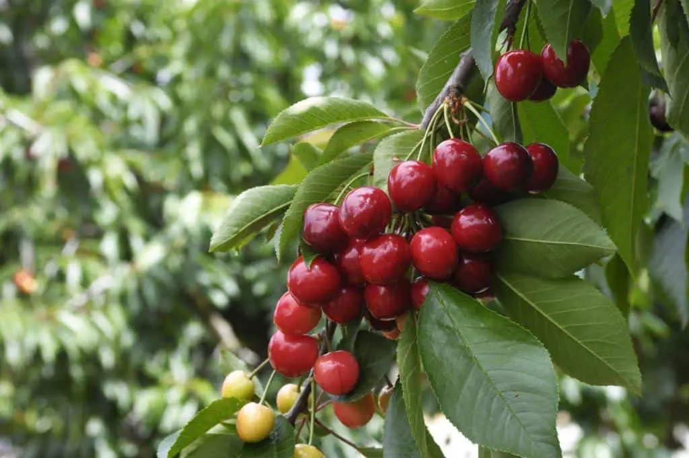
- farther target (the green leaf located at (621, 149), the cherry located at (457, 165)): green leaf
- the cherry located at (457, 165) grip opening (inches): 1
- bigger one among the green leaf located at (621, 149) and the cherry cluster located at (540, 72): green leaf
